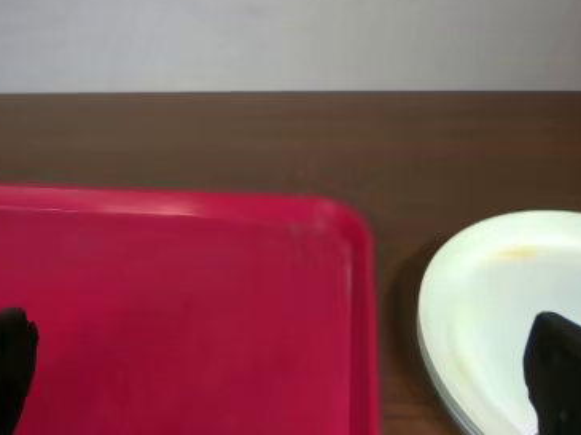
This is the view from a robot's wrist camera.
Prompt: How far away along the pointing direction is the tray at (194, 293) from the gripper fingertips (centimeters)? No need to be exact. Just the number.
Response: 19

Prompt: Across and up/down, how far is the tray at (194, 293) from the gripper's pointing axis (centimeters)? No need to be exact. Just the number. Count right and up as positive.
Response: (-5, -16)

